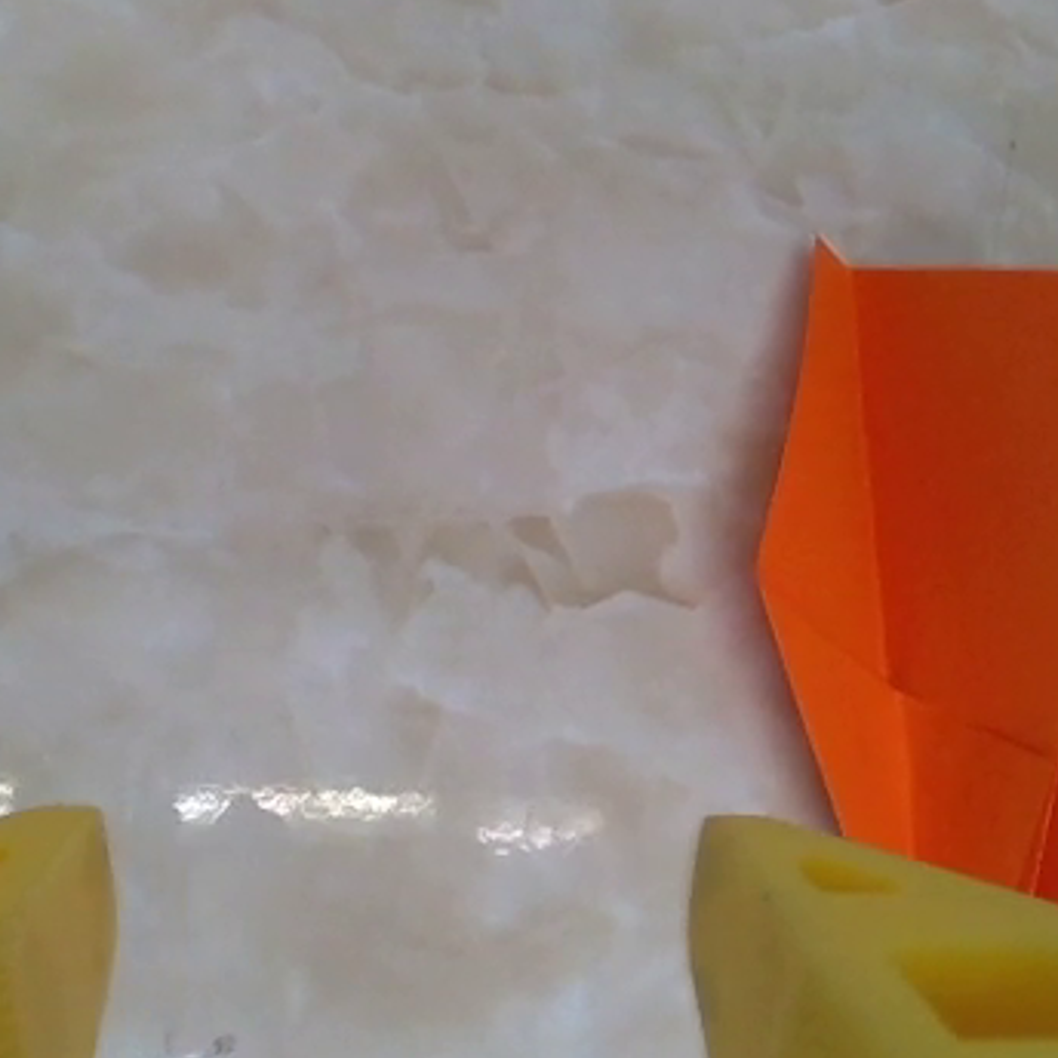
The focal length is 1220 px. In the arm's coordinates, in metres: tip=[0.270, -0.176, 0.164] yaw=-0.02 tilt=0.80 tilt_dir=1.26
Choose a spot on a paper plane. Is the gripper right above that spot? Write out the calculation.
Paper plane: at (991, 573)
Spot straight below the gripper: (176, 828)
Gap right in the picture ≈ 0.169 m
Gap up in the picture ≈ 0.053 m
Picture right, in the arm's axes = (cos(yaw), sin(yaw)) = (cos(-0.02), sin(-0.02)) = (1.000, -0.020)
Picture up, in the arm's axes = (-sin(yaw), cos(yaw)) = (0.020, 1.000)
Move = gap right × picture right + gap up × picture up = 0.169 × (1.000, -0.020) + 0.053 × (0.020, 1.000) = (0.170, 0.050) m
New position = tip + move = (0.270, -0.176) + (0.170, 0.050) = (0.440, -0.126) m
Length of the move = √(0.170² + 0.050²) = 0.177 m
Lined up (within 0.02 m)? 0.177 ≥ 0.02, so no
